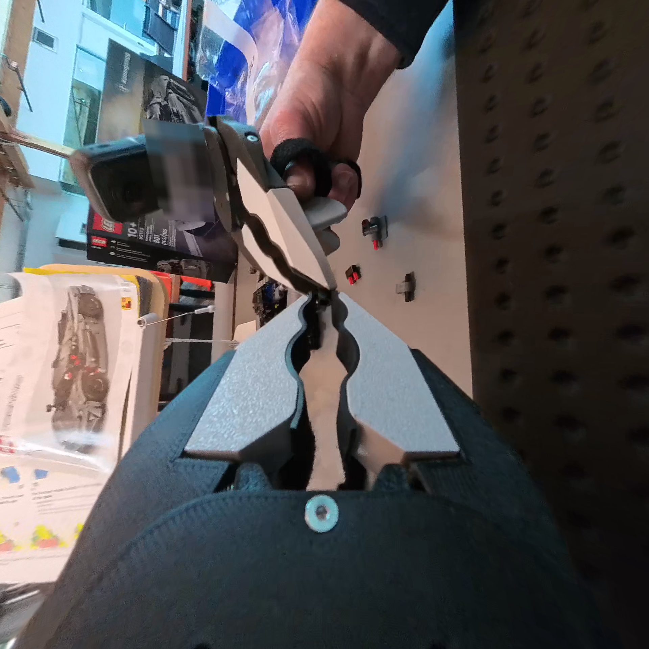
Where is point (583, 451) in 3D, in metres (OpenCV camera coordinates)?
(0.120, 0.059, 0.126)

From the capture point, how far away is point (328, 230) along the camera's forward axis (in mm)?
211

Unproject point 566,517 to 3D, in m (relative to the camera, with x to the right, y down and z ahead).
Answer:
(0.115, 0.092, 0.129)

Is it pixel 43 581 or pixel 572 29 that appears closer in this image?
pixel 572 29

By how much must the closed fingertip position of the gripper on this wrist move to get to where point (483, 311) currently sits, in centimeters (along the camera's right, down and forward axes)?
(9.8, 0.8, 1.7)

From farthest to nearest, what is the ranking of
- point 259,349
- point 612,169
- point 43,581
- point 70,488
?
point 43,581
point 70,488
point 612,169
point 259,349

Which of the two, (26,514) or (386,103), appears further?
(26,514)

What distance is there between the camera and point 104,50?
486.3 cm

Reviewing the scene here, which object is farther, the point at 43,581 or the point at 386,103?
the point at 43,581

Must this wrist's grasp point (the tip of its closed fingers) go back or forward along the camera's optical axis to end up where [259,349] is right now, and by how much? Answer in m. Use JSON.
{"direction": "back", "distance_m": 0.057}

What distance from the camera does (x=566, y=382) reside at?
5.24 inches

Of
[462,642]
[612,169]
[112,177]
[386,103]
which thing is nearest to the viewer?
[462,642]

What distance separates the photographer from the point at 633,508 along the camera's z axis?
113 mm

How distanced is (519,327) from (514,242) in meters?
0.049

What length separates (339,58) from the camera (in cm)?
19.8

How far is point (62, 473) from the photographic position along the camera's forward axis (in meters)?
0.385

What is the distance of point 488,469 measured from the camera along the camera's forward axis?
0.196ft

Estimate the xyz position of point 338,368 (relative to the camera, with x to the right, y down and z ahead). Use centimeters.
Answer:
(1.6, 4.9, 30.3)

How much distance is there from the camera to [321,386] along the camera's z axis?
326 millimetres

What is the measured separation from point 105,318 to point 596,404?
493 mm

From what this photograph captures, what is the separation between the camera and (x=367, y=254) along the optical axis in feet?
0.923

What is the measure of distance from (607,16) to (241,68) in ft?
1.686

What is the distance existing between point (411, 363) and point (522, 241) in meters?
0.121

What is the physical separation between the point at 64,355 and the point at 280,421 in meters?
0.466

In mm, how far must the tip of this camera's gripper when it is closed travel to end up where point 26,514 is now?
581

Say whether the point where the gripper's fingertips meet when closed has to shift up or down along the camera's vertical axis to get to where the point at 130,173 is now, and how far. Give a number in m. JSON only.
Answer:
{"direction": "up", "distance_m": 0.083}

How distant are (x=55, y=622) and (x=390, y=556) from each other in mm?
51
